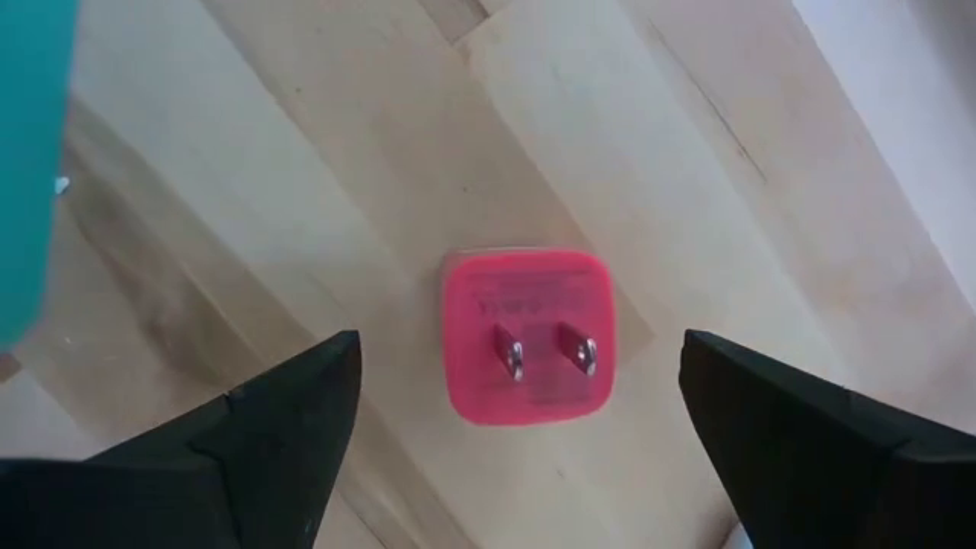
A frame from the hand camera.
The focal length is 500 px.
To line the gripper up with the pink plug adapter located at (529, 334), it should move 2 mm left and 10 mm up.
